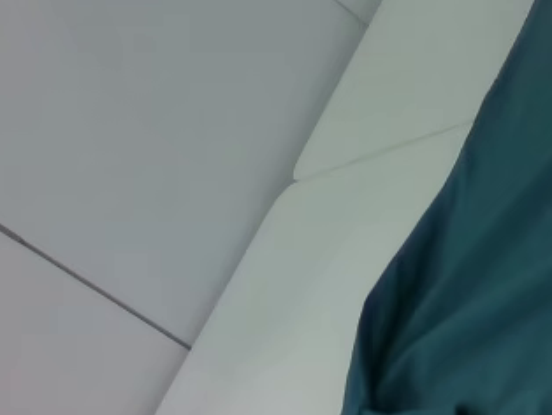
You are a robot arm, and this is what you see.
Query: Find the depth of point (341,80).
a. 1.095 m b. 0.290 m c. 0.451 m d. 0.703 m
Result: a.
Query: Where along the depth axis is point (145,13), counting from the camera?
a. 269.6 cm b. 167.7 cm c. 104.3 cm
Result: c.
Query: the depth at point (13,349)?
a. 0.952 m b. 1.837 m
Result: a.
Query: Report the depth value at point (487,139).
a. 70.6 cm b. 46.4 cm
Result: a.
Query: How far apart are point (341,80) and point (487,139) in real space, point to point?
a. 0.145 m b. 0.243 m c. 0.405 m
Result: c.
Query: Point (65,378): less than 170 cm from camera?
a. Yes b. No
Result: a.
